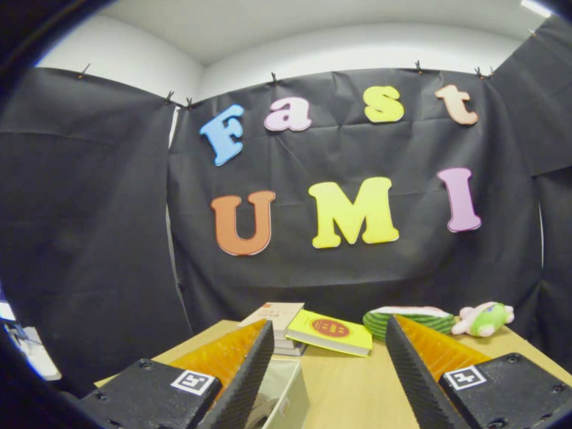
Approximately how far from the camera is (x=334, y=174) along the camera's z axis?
3.298 feet

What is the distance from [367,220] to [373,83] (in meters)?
0.81

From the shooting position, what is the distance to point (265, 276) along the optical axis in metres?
1.04

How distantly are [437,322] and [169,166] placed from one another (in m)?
1.54

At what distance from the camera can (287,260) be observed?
101.9 cm

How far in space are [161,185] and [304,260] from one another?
0.95 meters

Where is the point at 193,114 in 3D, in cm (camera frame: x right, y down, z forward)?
(-64.6, -76.8, 139.9)

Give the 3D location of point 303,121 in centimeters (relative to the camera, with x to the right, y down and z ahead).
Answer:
(7.0, -52.0, 108.9)

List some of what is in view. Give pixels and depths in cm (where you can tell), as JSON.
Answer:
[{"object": "white ceiling", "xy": [318, 9]}, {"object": "soft toy", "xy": [485, 318], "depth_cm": 44.5}, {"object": "yellow book", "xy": [333, 333], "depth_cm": 62.7}]

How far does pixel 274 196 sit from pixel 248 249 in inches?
11.79

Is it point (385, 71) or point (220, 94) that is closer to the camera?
point (385, 71)

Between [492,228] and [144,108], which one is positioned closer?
[492,228]

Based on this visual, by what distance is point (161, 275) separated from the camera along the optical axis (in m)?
1.17

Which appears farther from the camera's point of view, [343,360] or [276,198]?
[276,198]

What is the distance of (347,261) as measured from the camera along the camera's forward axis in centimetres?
93.2

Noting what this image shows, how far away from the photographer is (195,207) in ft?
4.01

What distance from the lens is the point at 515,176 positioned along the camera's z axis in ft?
2.25

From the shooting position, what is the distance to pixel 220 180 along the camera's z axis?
120.9 cm
